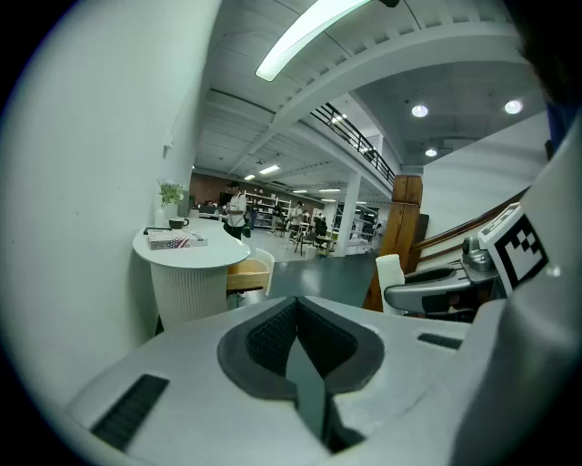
I'm trying to figure out if the point at <344, 174> or the point at <373, 290> is closer to the camera. Which?

The point at <373, 290>

The point at <414, 189> and the point at <343, 248>: which is further from the camera?

The point at <343, 248>

depth from camera for the point at <334, 146>
In feet, please.

8.7 feet

How much is the distance from the point at <343, 248> to the point at <373, 290>, in feet?

10.1 feet

How far does the point at <357, 184> lie from the point of view of this shot, in feet?

11.3 feet

Range to the point at <209, 119>, in feet?

6.8 feet

In the actual world, the point at <334, 146> is how far from the point at <357, 184>, in feet?

4.2 feet

